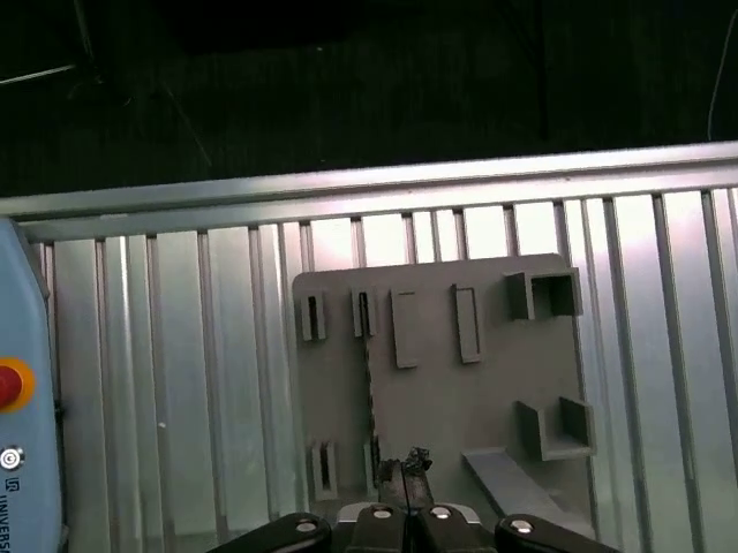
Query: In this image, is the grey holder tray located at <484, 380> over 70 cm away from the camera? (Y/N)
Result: N
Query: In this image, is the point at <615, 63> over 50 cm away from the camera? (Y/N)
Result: Y
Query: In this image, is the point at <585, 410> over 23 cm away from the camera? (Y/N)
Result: Y
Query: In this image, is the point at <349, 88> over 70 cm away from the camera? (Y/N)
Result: Y
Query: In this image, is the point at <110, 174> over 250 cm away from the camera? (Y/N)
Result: N
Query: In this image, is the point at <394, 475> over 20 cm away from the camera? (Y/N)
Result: N
